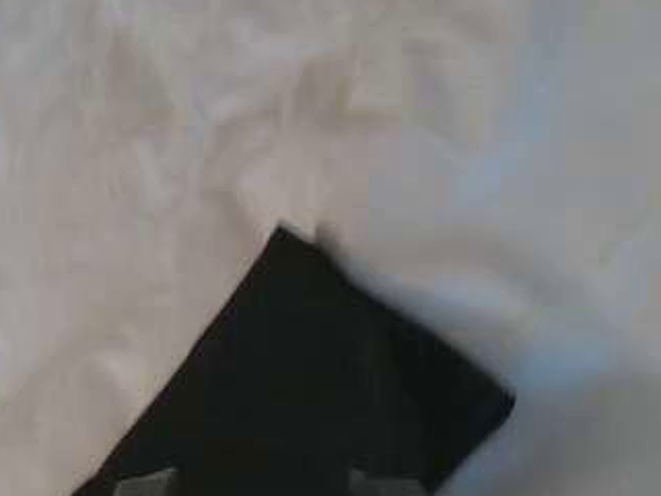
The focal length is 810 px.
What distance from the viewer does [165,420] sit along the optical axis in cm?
37.6

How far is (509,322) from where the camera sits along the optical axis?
0.981 ft

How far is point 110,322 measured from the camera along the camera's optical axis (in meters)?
0.479

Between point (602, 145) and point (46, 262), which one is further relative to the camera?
point (46, 262)

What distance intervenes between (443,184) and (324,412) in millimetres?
109

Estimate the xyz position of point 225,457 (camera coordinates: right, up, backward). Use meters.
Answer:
(-0.045, -0.090, -0.337)

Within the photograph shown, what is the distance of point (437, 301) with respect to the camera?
322 mm

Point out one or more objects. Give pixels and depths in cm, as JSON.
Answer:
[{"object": "black fabric", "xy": [281, 402], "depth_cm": 33.3}]

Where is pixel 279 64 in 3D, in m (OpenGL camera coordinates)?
(-0.033, 0.112, -0.509)

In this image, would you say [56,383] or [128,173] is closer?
[56,383]

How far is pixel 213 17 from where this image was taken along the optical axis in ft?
1.924

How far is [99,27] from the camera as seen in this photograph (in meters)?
0.726

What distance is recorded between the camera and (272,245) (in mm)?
380

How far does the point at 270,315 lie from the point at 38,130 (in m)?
0.437

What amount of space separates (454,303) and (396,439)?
5.9 centimetres

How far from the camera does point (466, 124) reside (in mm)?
357

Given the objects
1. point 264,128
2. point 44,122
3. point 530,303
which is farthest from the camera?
point 44,122

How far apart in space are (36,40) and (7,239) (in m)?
0.301
